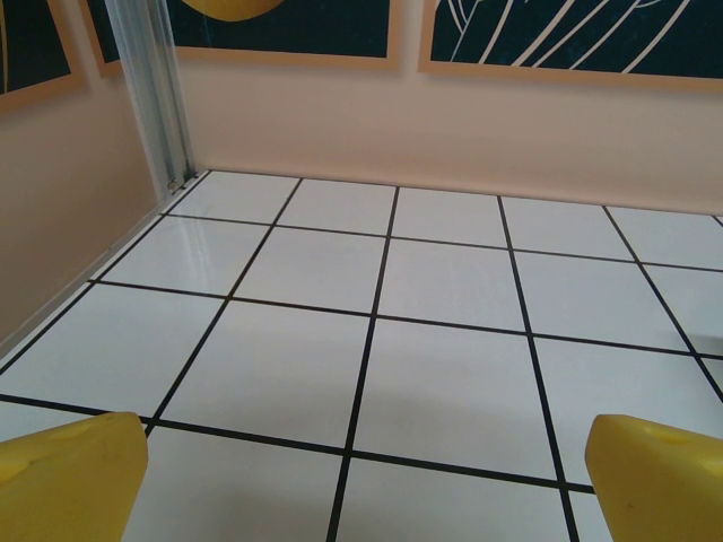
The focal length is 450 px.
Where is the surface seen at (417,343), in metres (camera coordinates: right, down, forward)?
(0.035, 0.043, 0.273)

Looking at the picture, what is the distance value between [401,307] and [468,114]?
0.242 metres

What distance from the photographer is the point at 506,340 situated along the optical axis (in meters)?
0.277

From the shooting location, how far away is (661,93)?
0.403 m

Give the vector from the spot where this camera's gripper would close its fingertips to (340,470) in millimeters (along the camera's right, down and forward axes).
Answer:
(-10, 57, 112)

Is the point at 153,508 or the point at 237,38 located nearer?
the point at 153,508

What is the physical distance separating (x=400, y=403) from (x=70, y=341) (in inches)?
7.88

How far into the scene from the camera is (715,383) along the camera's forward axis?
253 mm

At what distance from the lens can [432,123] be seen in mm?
452

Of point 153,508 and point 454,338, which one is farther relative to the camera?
point 454,338

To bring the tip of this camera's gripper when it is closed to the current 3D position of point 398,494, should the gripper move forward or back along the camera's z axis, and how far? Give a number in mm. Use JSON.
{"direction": "forward", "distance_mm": 103}

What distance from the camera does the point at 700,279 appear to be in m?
0.335

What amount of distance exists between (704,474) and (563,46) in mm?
425

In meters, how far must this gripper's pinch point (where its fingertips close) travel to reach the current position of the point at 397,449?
0.132

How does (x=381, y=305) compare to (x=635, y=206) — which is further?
(x=635, y=206)

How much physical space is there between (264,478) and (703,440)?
0.567ft

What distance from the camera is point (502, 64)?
16.23 inches

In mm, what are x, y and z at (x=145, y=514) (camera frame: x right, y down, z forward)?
(-90, 102, 187)

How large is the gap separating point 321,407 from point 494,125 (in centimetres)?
33.8

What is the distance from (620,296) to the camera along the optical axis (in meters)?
0.316

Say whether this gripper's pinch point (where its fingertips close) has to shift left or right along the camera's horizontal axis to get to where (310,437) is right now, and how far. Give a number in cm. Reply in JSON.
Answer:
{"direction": "left", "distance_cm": 2.6}

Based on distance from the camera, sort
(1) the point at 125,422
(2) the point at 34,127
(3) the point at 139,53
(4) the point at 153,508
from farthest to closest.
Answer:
1. (3) the point at 139,53
2. (2) the point at 34,127
3. (4) the point at 153,508
4. (1) the point at 125,422

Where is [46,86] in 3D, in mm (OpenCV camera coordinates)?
(-243, -146, 344)

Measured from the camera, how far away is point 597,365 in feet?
0.860

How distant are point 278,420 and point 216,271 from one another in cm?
14.3

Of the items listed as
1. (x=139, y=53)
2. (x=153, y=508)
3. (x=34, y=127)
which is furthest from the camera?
(x=139, y=53)

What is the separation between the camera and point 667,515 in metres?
0.072
